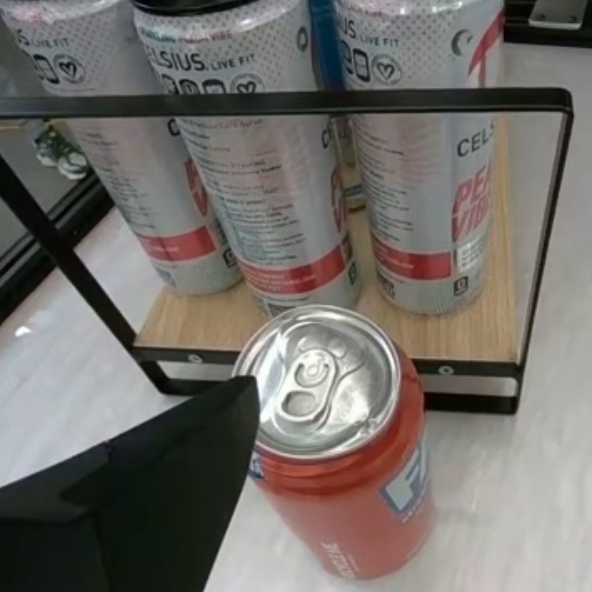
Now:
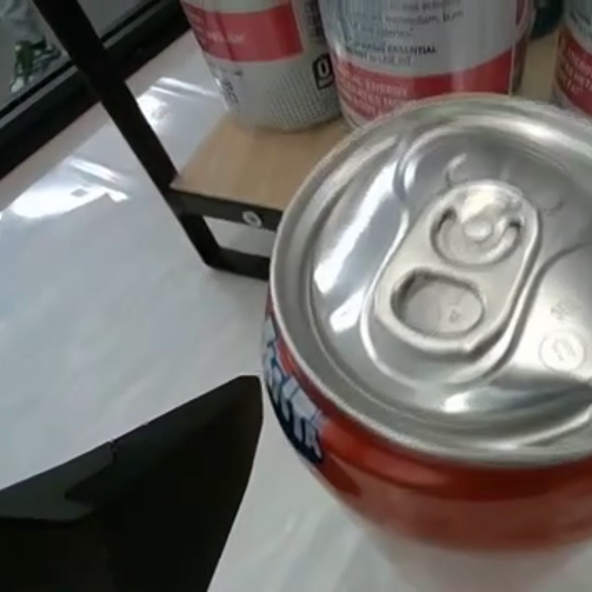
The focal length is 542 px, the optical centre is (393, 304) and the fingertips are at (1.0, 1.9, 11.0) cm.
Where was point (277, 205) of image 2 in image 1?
[212, 349]
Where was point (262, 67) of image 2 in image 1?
[190, 262]
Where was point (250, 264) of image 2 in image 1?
[193, 387]
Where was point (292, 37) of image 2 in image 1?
[208, 243]
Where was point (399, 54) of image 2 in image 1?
[275, 260]
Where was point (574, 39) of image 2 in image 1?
[373, 233]
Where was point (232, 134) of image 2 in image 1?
[172, 301]
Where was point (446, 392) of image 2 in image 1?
[306, 436]
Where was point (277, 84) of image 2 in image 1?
[201, 269]
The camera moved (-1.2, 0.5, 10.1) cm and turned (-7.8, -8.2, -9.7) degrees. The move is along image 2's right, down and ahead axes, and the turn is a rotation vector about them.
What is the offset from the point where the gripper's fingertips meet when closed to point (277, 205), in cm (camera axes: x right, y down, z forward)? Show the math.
Same point in image 1: (212, 349)
Lens distortion: small
Without the rotation = (212, 349) rotated by (7.8, 8.2, 9.7) degrees = (296, 251)
Parallax in y = 251 - 205 = 46 px
Pixels from centre = 251 - 304 = -53 px
Depth = (focal length · move down - pixels from centre · move ahead) / parallax = (542 · 0.5 - (-53) · 10.1) / 46 = (271 - (-535.3)) / 46 = 806.3 / 46 = 17.5 cm
Right of the camera = (x - centre x) · depth / focal length = (277 - 393) · 17.5 / 542 = -3.7 cm
Down from the camera = (y - centre y) · depth / focal length = (205 - 304) · 17.5 / 542 = -3.2 cm
From the fingertips = (right, down, depth) - fingertips = (-3.7, -3.2, 17.5) - (1.0, 1.9, 11.0) = (-4.7, -5.1, 6.5) cm
Between the fingers? no
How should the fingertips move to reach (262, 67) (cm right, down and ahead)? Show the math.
Same point in image 1: (190, 262)
Lens distortion: small
Without the rotation = (190, 262) rotated by (7.8, 8.2, 9.7) degrees = (286, 163)
Parallax in y = 163 - 67 = 96 px
Pixels from centre = 163 - 304 = -141 px
Depth = (focal length · move down - pixels from centre · move ahead) / parallax = (542 · 0.5 - (-141) · 10.1) / 96 = (271 - (-1424.1)) / 96 = 1695.1 / 96 = 17.7 cm
Right of the camera = (x - centre x) · depth / focal length = (262 - 393) · 17.7 / 542 = -4.3 cm
Down from the camera = (y - centre y) · depth / focal length = (67 - 304) · 17.7 / 542 = -7.7 cm
From the fingertips = (right, down, depth) - fingertips = (-4.3, -7.7, 17.7) - (1.0, 1.9, 11.0) = (-5.3, -9.6, 6.7) cm
Between the fingers? no
